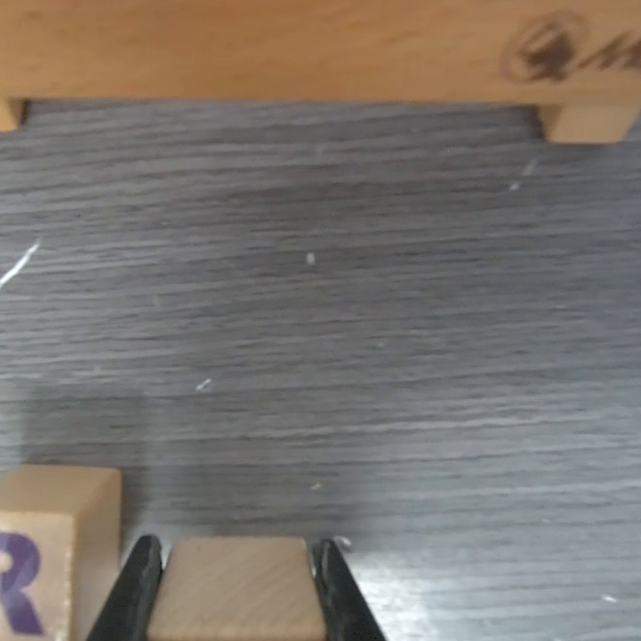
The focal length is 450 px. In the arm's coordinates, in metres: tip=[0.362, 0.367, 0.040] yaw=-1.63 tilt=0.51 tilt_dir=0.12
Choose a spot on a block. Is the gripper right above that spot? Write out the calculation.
Block: pixel (30, 549)
Where the gripper would land: (259, 560)
Gap right in the image: about -0.047 m
Gap up in the image: about 0.002 m
Image right, in the arm's axes = (cos(yaw), sin(yaw)) = (cos(-1.63), sin(-1.63)) = (-0.059, -0.998)
Image up, in the arm's axes = (-sin(yaw), cos(yaw)) = (0.998, -0.059)
Move = gap right * image right + gap up * image up = -0.047 * (-0.059, -0.998) + 0.002 * (0.998, -0.059) = (0.005, 0.047) m
New position = tip + move = (0.362, 0.367) + (0.005, 0.047) = (0.367, 0.414) m
Distance to move = sqrt(0.005^2 + 0.047^2) = 0.047 m
Lined up (within 0.02 m)? 0.047 >= 0.02, so no
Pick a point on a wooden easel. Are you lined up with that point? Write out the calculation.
Wooden easel: pixel (596, 19)
Where the gripper would land: (259, 560)
Gap right in the image: about 0.051 m
Gap up in the image: about 0.088 m
Image right, in the arm's axes = (cos(yaw), sin(yaw)) = (cos(-1.63), sin(-1.63)) = (-0.059, -0.998)
Image up, in the arm's axes = (-sin(yaw), cos(yaw)) = (0.998, -0.059)
Move = gap right * image right + gap up * image up = 0.051 * (-0.059, -0.998) + 0.088 * (0.998, -0.059) = (0.085, -0.056) m
New position = tip + move = (0.362, 0.367) + (0.085, -0.056) = (0.447, 0.311) m
Distance to move = sqrt(0.085^2 + (-0.056)^2) = 0.102 m
Lined up (within 0.02 m)? 0.102 >= 0.02, so no
